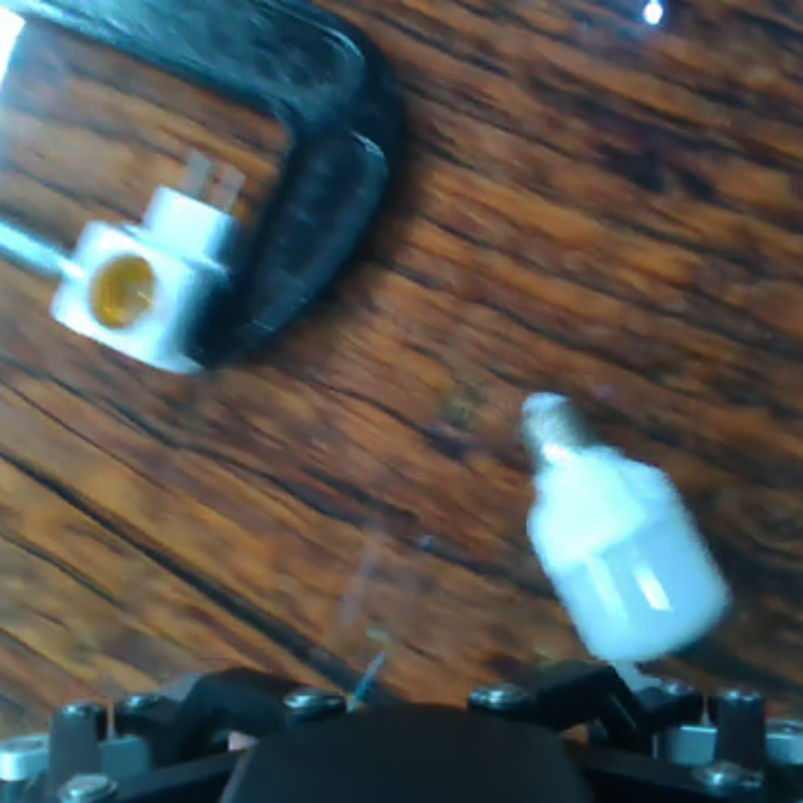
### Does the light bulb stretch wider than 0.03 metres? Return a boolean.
true

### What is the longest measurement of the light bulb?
0.096 metres

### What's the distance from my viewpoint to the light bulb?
0.320 metres

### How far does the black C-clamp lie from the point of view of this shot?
0.366 metres

